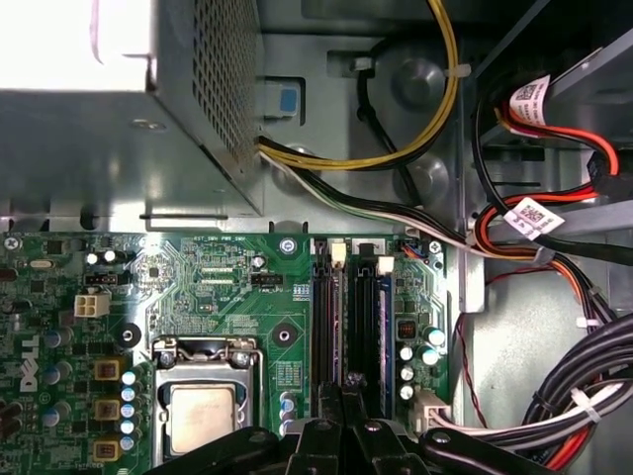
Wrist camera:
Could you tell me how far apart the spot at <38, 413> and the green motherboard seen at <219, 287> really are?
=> I'd say 10.4 centimeters.
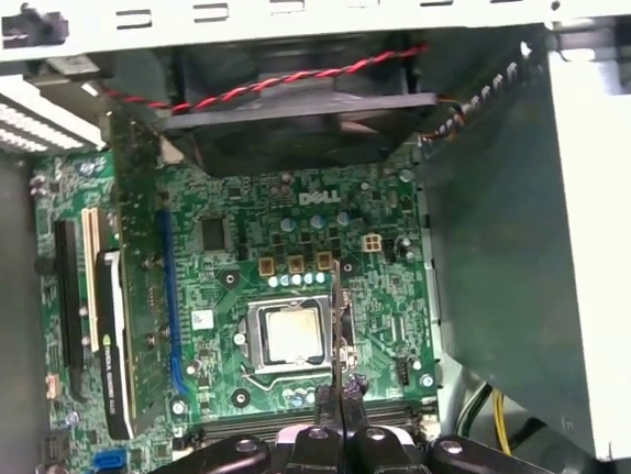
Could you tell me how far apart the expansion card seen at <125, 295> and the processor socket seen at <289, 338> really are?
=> I'd say 10.5 centimeters.
